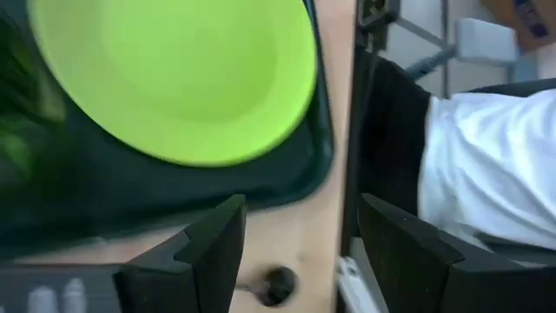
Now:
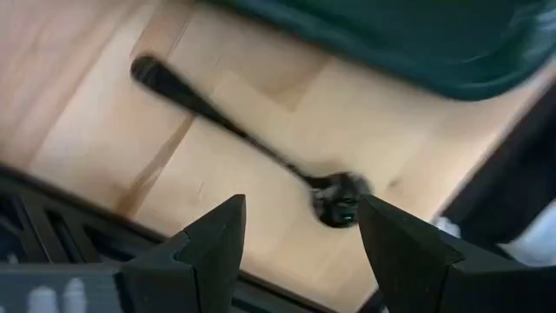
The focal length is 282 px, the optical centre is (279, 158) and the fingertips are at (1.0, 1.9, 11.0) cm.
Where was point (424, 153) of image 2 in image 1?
[305, 232]
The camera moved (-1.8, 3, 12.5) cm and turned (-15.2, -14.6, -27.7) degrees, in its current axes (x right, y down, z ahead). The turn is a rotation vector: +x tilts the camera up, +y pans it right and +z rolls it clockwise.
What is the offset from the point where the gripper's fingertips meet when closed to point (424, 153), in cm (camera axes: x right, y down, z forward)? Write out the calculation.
In image 1: (305, 232)
Lens distortion: small
With the camera's turn undone = (305, 232) rotated by (15.2, 14.6, 27.7) degrees = (355, 180)
Disparity in x = 355 - 424 = -69 px
Pixels from centre = 355 - 279 = 76 px
Depth = (focal length · move right - pixels from centre · move ahead) / disparity = (282 · (-1.8) - 76 · 12.5) / (-69) = (-507.6 - 950) / (-69) = -1457.6 / (-69) = 21.1 cm
Right of the camera = (x - centre x) · depth / focal length = (424 - 279) · 21.1 / 282 = 10.8 cm
Down from the camera = (y - centre y) · depth / focal length = (153 - 158) · 21.1 / 282 = -0.4 cm
Offset = (right, down, depth) - fingertips = (10.8, -0.4, 21.1) - (1.0, 1.9, 11.0) = (9.8, -2.3, 10.1) cm
Would the fingertips close on that exact spot? no
